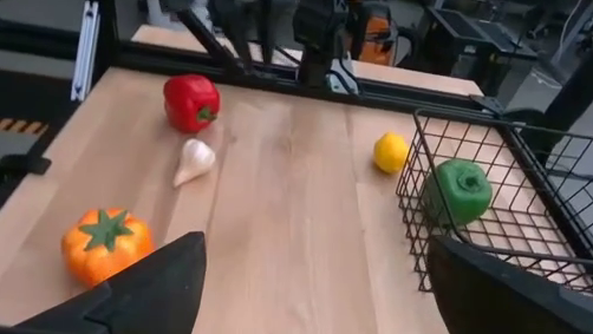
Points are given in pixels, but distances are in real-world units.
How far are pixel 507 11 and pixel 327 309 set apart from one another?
403.1 centimetres

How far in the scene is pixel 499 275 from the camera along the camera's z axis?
7.9cm

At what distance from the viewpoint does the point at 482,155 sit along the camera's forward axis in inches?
26.33

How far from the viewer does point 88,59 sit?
0.590 m

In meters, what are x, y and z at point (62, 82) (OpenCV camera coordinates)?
(-1.277, -0.462, 2.045)

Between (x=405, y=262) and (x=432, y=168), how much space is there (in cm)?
12.2

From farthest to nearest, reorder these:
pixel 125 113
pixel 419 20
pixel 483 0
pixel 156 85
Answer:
pixel 483 0
pixel 419 20
pixel 156 85
pixel 125 113

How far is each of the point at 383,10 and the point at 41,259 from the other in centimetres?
212.5

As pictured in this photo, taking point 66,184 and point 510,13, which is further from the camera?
point 510,13

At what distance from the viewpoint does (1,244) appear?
0.376m

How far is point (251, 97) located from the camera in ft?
2.207

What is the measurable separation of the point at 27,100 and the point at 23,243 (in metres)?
1.876

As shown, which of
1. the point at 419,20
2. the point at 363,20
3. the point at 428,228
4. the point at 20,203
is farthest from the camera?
the point at 419,20

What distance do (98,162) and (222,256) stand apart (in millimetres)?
217

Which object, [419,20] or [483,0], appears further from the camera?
[483,0]

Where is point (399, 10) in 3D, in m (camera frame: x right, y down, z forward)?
(0.898, -1.368, 3.425)

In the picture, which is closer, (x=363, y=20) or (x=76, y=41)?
(x=76, y=41)

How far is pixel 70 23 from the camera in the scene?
8.780 feet

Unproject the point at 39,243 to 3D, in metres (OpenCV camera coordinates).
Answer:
(-0.270, 0.080, 0.385)

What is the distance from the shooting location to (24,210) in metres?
0.411

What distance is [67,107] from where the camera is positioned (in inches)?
21.97

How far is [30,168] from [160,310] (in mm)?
483

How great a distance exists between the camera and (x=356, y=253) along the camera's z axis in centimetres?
45.6
